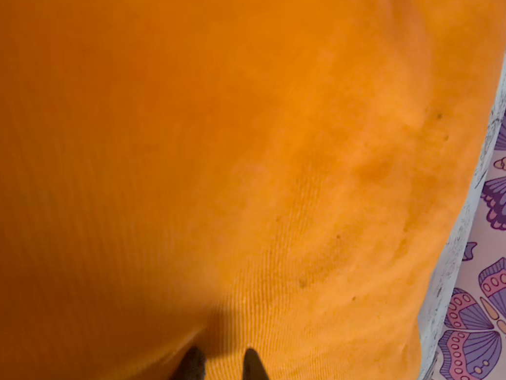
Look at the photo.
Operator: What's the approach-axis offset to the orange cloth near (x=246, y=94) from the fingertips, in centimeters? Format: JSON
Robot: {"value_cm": 0.8}
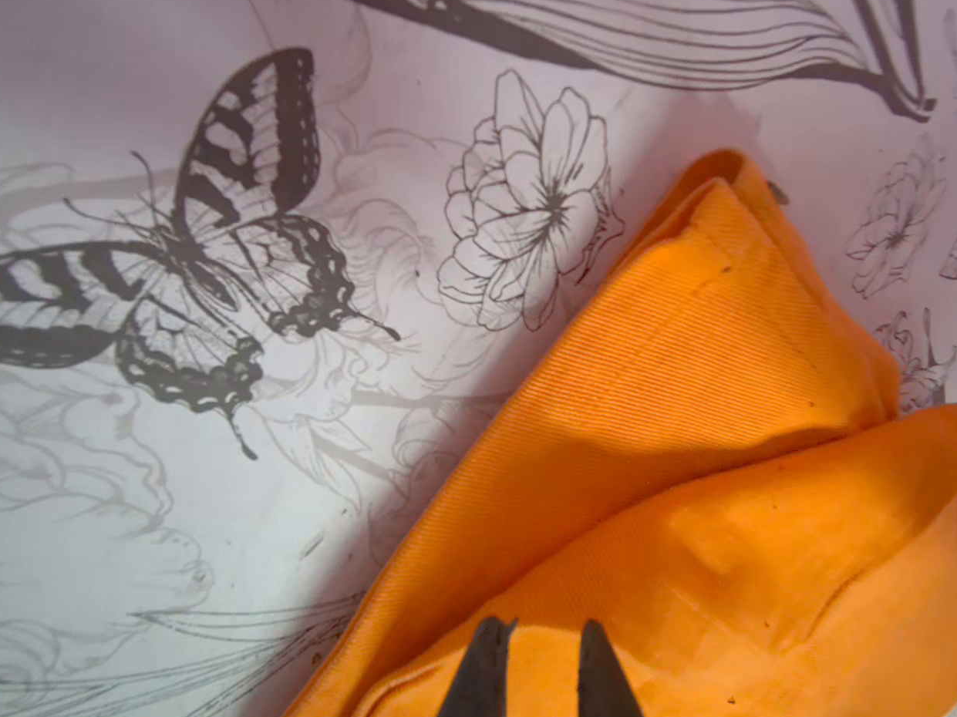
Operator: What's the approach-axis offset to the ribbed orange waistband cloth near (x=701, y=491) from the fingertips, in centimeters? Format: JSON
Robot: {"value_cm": 7.2}
